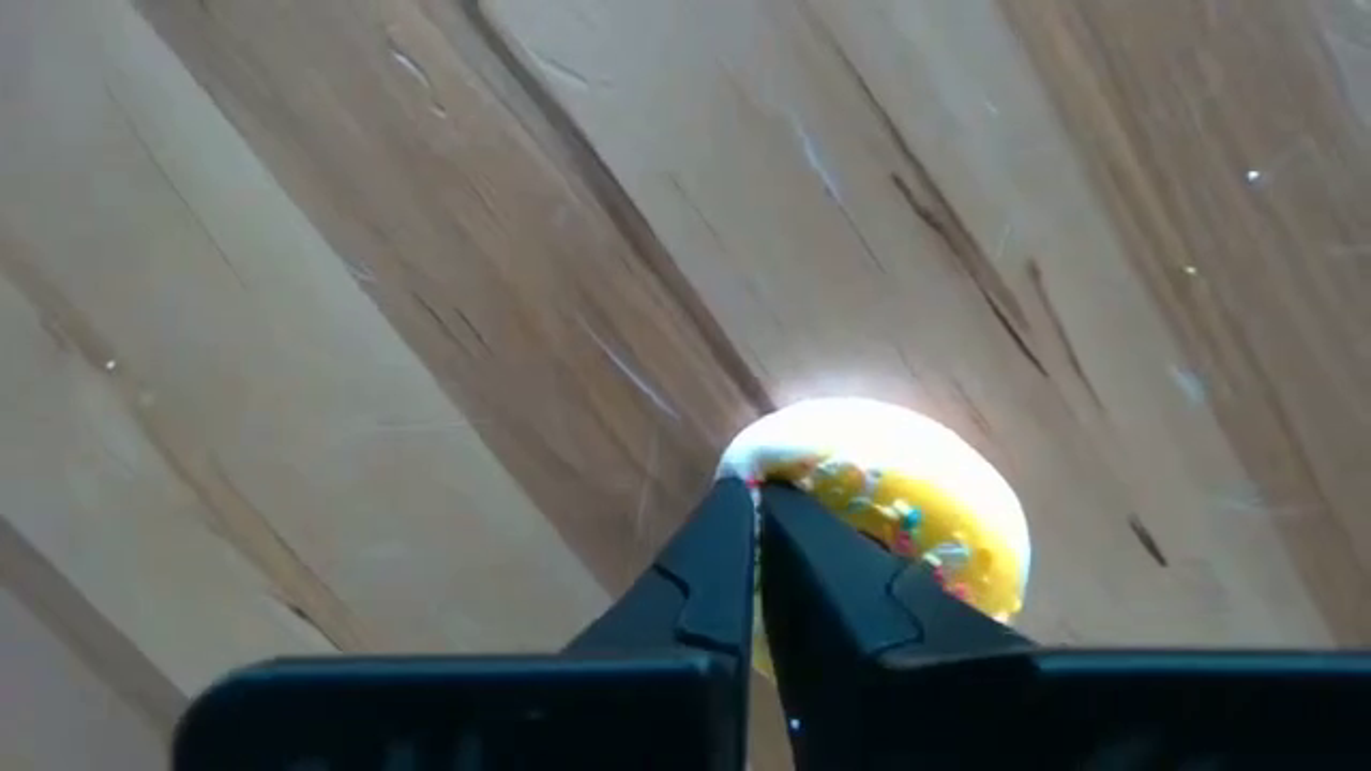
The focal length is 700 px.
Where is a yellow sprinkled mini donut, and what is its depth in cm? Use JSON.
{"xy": [892, 472], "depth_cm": 9.5}
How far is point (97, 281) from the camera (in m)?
0.111
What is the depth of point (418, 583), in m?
0.123
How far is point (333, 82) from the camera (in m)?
0.099
